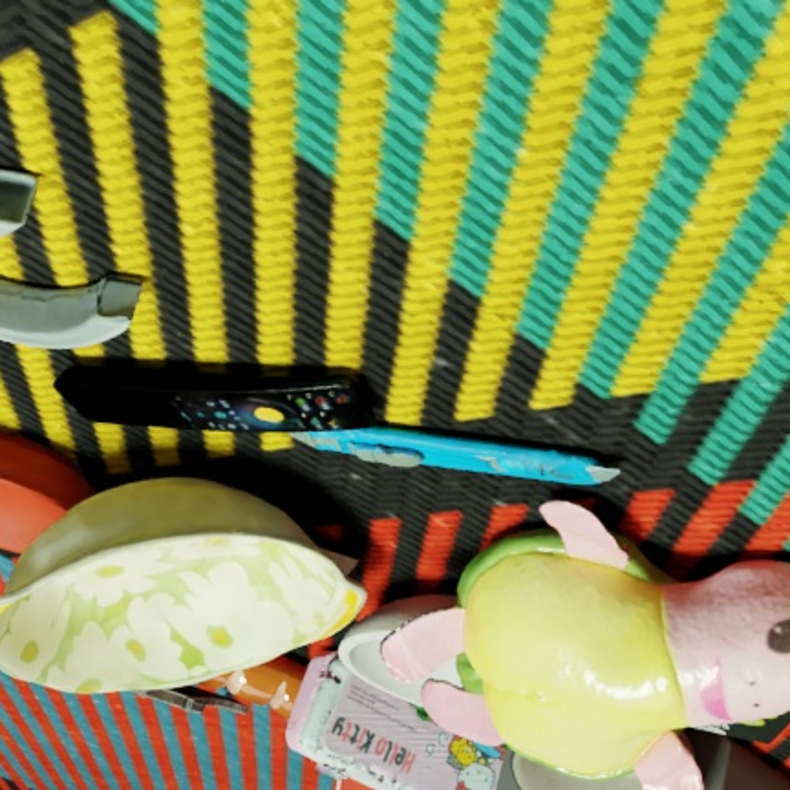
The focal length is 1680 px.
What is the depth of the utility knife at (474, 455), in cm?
75.5
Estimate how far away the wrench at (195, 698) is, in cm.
119.1
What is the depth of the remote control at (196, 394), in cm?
75.6
